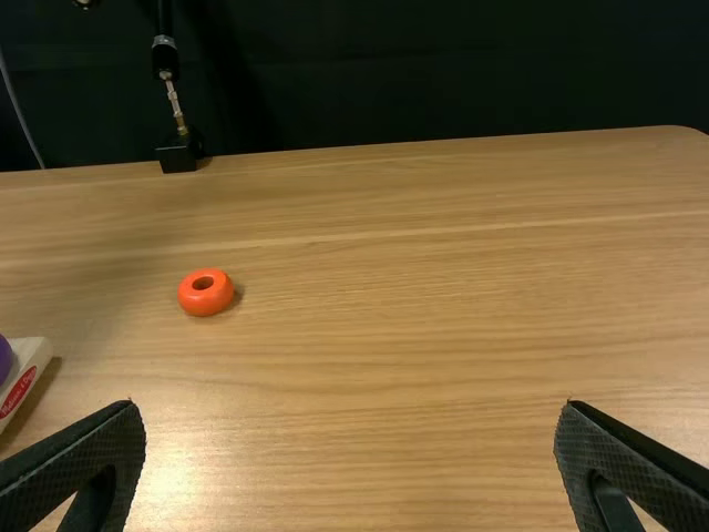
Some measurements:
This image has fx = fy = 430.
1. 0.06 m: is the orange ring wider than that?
no
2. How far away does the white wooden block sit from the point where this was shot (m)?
0.292 m
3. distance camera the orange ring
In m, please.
0.332 m
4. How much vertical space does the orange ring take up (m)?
0.020 m
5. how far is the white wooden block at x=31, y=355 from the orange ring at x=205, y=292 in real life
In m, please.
0.122 m
